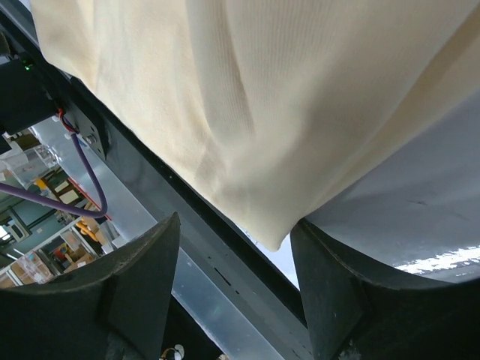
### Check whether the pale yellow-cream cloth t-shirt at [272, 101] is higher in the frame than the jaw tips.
Yes.

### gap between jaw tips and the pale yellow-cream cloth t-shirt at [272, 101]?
8.1 centimetres.

